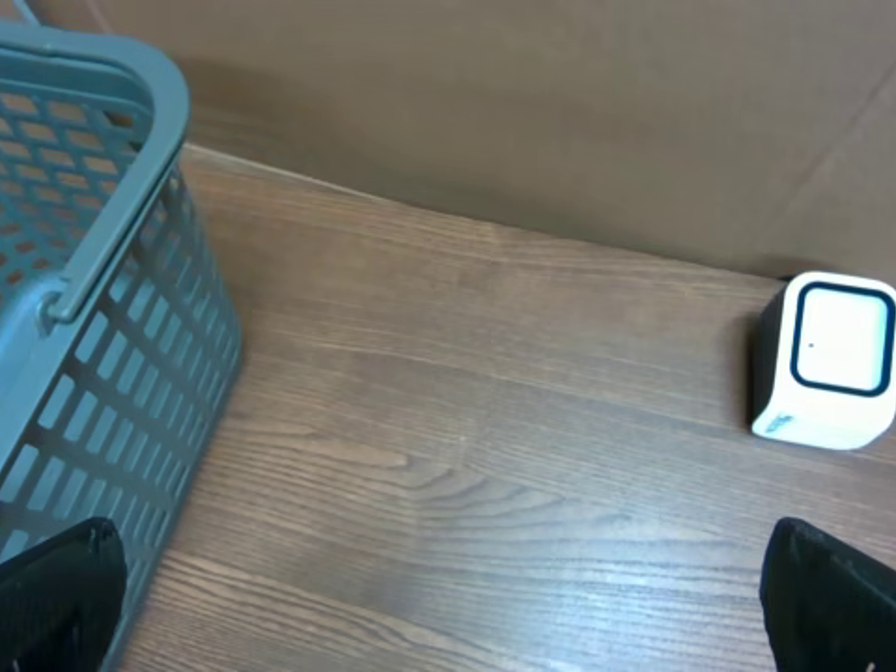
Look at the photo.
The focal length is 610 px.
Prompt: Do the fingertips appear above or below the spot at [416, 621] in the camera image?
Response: above

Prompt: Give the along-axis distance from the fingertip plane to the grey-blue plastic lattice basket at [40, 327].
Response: 178 millimeters

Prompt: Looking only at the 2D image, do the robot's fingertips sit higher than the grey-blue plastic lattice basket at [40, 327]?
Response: no

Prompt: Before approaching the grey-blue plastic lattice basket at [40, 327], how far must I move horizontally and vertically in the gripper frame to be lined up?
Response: 180 millimeters to the left, 45 millimeters down

